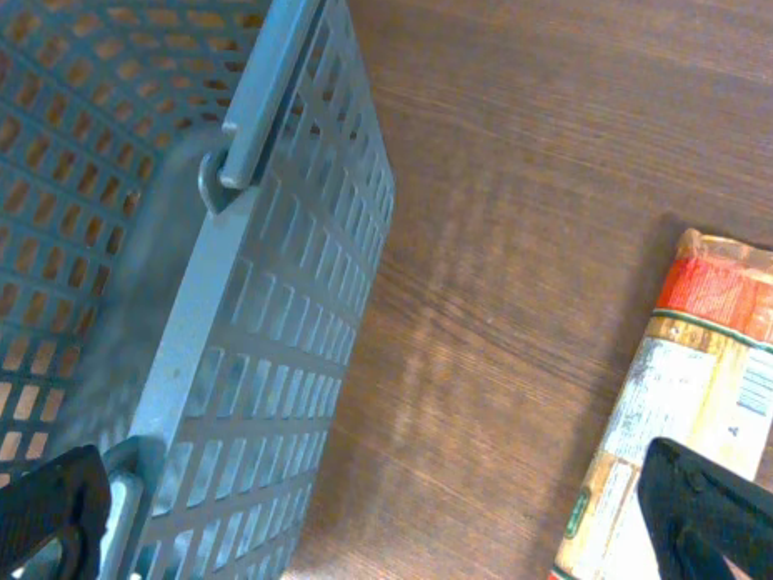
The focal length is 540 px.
Which word, right or left, makes 'the orange pasta packet located at x=710, y=395 is not to the ___ of the gripper' false from the camera's view?
Answer:
Right.
Swiping the orange pasta packet located at x=710, y=395 away from the gripper: left or right, from the camera's view?
Answer:
Right.
